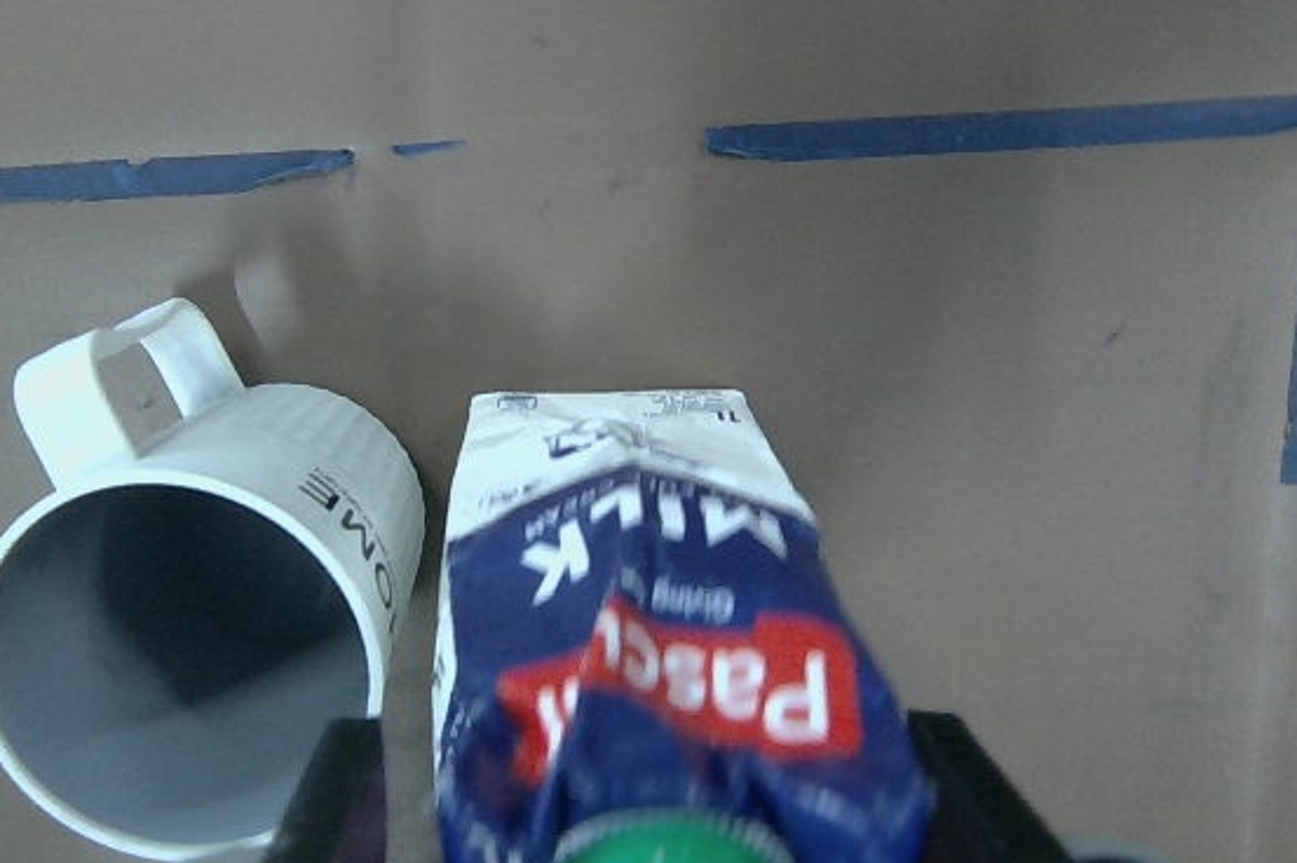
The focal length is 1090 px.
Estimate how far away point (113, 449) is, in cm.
21.4
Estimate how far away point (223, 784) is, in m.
0.240
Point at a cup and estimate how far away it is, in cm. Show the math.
Pixel: (186, 610)
Opposite edges: (136, 855), (237, 375)
Size in pixels = √((237 - 136)² + (855 - 375)²) = 491 px
True size ≈ 11.7 cm
Distance = focal length · true size / size in pixels = 1090 · 11.7 / 491 = 26.0 cm
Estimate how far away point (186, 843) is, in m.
0.221
